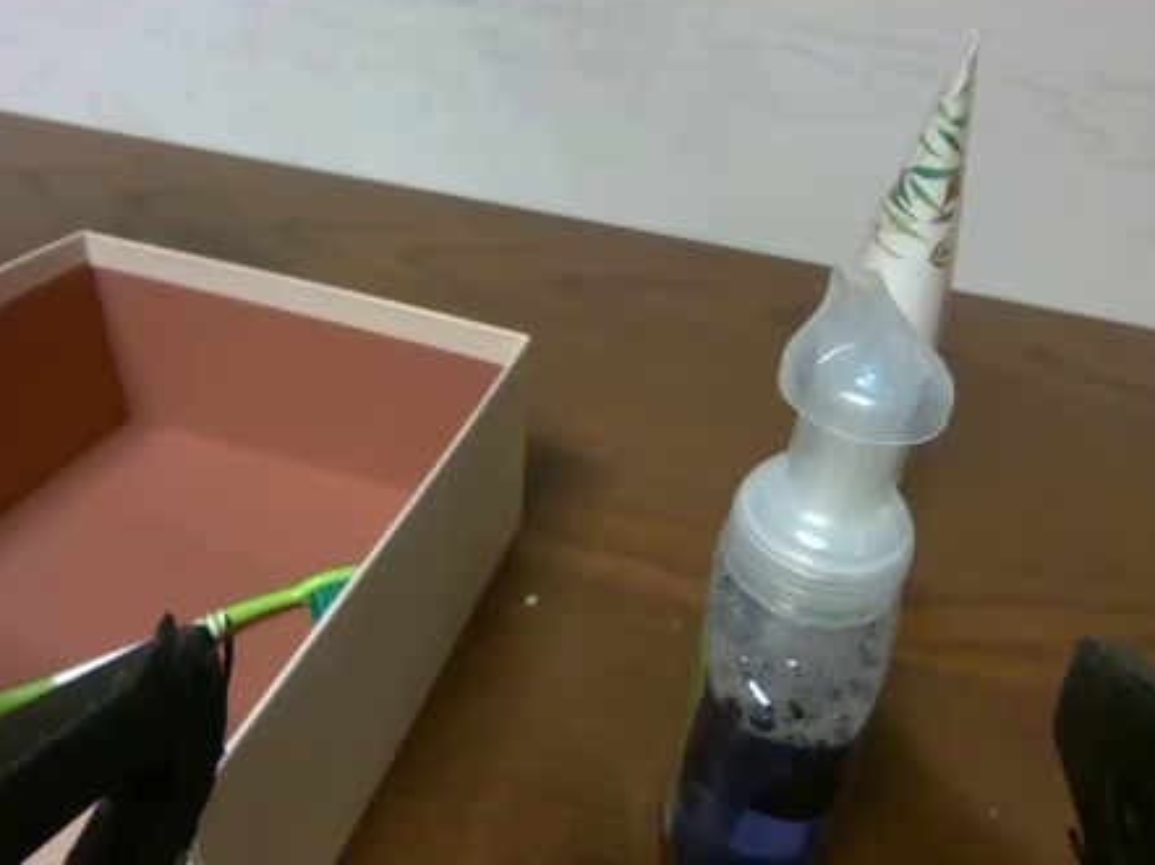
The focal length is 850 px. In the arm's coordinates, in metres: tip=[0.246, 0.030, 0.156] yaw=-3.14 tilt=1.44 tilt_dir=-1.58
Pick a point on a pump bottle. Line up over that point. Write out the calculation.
Pump bottle: pixel (816, 631)
Spot straight below the gripper: below the image
Offset right in the image ≈ 0.040 m
Offset up in the image ≈ 0.059 m
Image right, in the arm's axes = (cos(yaw), sin(yaw)) = (cos(-3.14), sin(-3.14)) = (-1.000, -0.002)
Image up, in the arm's axes = (-sin(yaw), cos(yaw)) = (0.002, -1.000)
Move = offset right · image right + offset up · image up = 0.040 · (-1.000, -0.002) + 0.059 · (0.002, -1.000) = (-0.040, -0.059) m
Target = tip + move = (0.246, 0.030) + (-0.040, -0.059) = (0.206, -0.029) m
Distance to move = √((-0.040)² + (-0.059)²) = 0.071 m
Lined up to begin with (within 0.02 m)? 0.071 ≥ 0.02, so no
